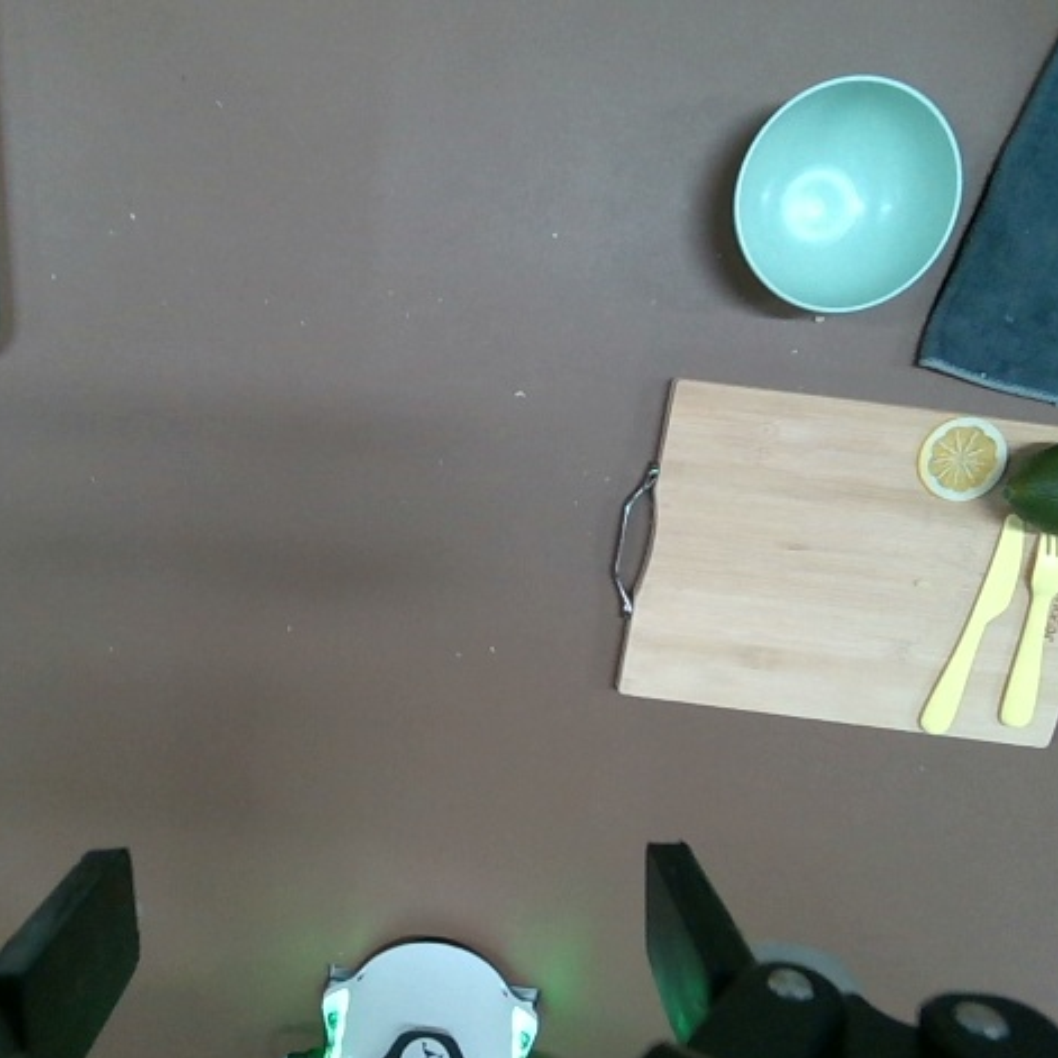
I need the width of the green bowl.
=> Approx. 131 millimetres.
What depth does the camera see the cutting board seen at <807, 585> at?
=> Approx. 629 millimetres.
